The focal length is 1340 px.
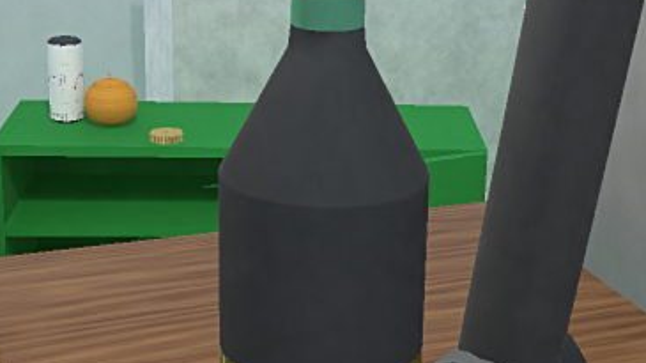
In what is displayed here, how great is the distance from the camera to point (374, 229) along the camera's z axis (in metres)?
0.529

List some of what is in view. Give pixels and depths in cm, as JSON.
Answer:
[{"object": "bottle", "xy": [321, 314], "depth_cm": 53.6}]

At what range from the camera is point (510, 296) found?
621 mm

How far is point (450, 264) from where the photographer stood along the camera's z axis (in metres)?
1.072

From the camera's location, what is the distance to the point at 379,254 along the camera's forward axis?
1.751 ft

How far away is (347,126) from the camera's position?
527mm

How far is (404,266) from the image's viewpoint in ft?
1.788
